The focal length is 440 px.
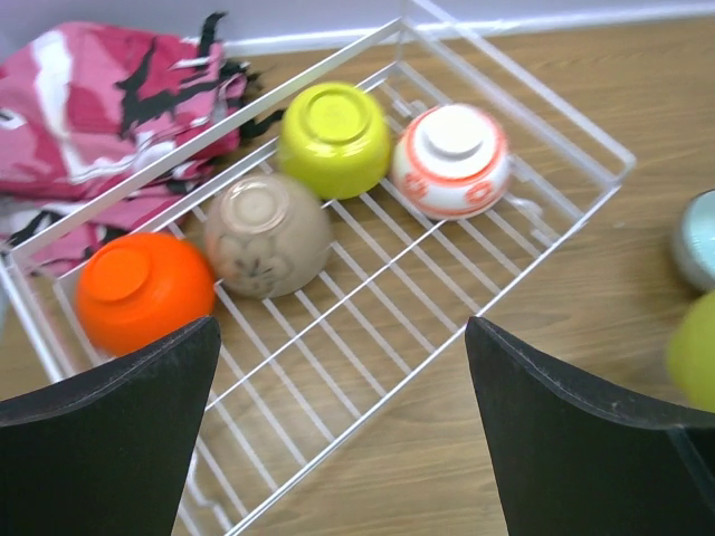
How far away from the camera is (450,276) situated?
1.408ft

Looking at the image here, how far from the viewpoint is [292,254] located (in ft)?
1.130

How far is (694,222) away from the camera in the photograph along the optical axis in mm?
381

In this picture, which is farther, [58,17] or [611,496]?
[58,17]

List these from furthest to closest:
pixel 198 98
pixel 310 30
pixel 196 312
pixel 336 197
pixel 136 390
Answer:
pixel 310 30 > pixel 198 98 > pixel 336 197 > pixel 196 312 > pixel 136 390

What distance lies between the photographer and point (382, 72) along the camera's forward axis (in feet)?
1.529

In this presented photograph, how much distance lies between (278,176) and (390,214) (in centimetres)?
13.9

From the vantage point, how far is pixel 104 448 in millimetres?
84

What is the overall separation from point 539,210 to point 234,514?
1.270ft

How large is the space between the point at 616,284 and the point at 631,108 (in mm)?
237

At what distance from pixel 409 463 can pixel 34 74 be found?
545 mm

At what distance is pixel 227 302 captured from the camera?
0.395 m

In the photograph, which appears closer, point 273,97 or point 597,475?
point 597,475

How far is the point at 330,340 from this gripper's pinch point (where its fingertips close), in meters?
0.259

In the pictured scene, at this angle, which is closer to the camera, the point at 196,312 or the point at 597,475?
the point at 597,475

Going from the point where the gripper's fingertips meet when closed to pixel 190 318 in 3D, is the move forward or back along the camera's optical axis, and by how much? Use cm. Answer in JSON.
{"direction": "forward", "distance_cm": 19.7}

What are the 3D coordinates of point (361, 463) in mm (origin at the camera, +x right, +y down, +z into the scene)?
(1, 158, 361)

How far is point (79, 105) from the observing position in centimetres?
46.0

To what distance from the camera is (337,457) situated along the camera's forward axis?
36.3 centimetres

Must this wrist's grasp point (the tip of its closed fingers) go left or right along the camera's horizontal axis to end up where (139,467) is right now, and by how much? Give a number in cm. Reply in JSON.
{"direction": "left", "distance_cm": 4.3}

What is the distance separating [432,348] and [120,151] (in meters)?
0.377

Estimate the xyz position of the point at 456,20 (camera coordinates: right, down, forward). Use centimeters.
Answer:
(12.8, -33.6, 57.7)

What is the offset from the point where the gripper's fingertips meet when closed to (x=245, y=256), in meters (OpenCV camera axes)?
(-0.082, -0.032, 0.188)

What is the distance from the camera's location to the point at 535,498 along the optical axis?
0.303 ft

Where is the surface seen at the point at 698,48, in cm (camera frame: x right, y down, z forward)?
(43.4, -28.8, 55.6)

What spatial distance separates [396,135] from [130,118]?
0.942 ft

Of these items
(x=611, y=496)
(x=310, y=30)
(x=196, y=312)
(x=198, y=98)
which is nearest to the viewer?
(x=611, y=496)
